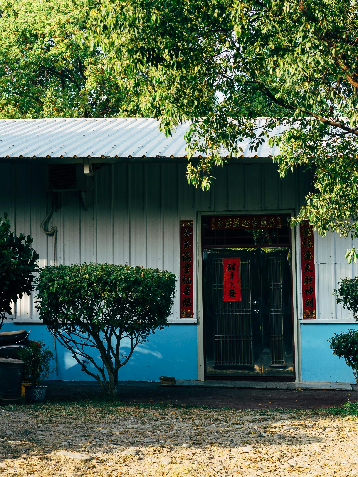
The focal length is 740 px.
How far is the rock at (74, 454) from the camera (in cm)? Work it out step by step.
Opposite edges: (52, 452), (91, 458)
Actual size: about 33.6 cm
Apparent size = sqrt((91 - 52)^2 + (458 - 452)^2) = 39 px
Depth = focal length * actual size / apparent size = 740 * 33.6 / 39 = 637.5 cm
